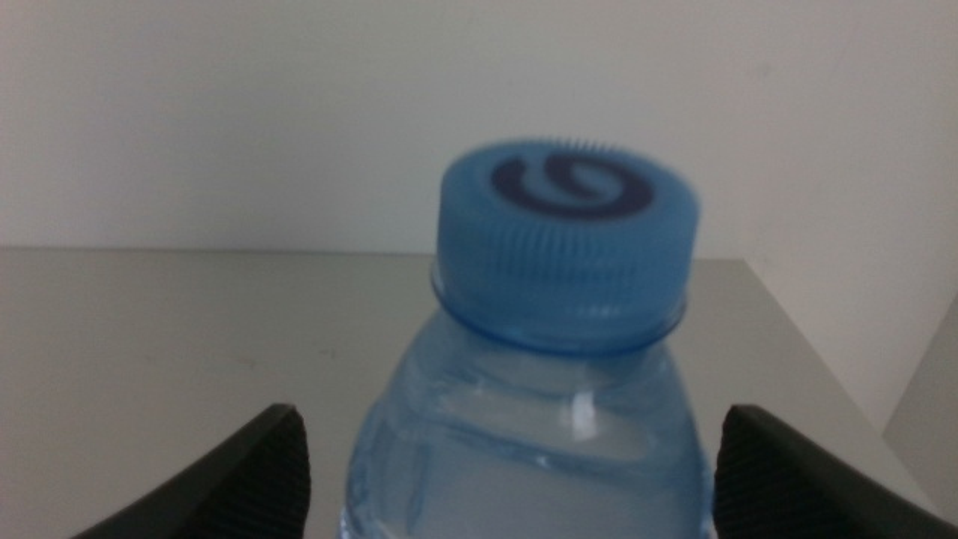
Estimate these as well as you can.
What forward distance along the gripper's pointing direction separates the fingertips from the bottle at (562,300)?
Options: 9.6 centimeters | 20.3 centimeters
20.3 centimeters
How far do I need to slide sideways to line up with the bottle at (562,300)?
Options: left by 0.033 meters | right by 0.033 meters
right by 0.033 meters
